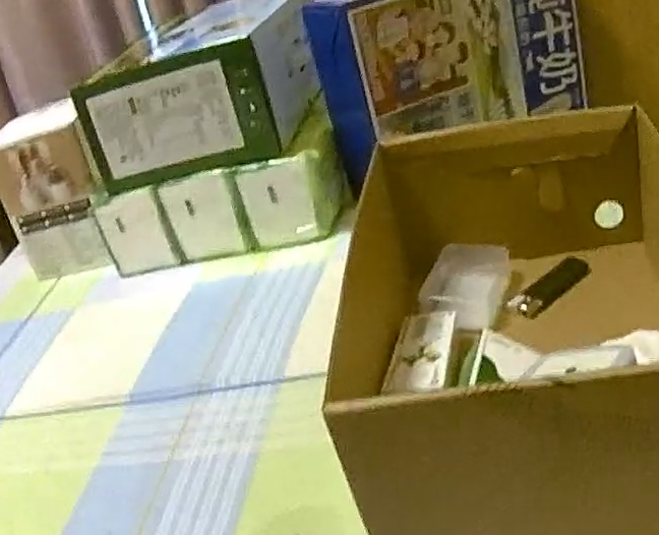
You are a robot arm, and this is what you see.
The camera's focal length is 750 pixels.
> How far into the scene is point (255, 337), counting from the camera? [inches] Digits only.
26.1
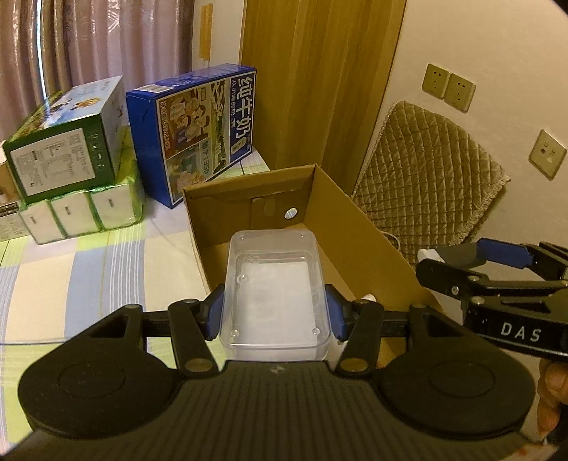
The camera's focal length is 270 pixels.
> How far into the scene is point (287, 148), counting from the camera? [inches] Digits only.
30.3
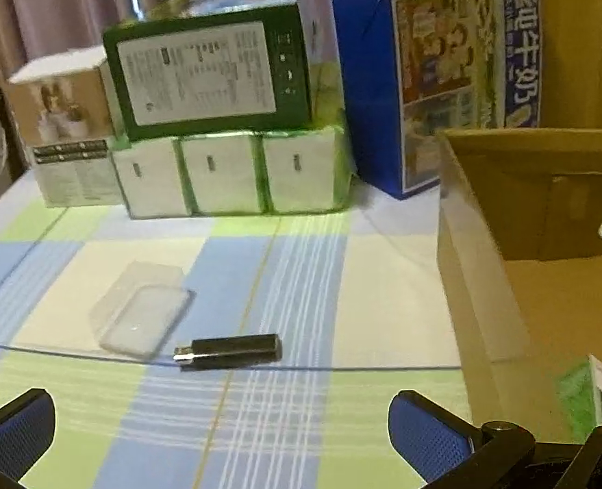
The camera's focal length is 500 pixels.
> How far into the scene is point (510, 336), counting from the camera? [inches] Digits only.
9.2
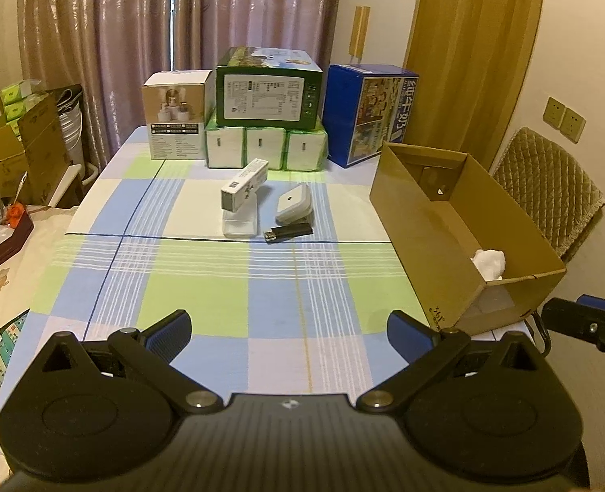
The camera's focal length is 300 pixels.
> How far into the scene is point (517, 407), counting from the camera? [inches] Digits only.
1.9
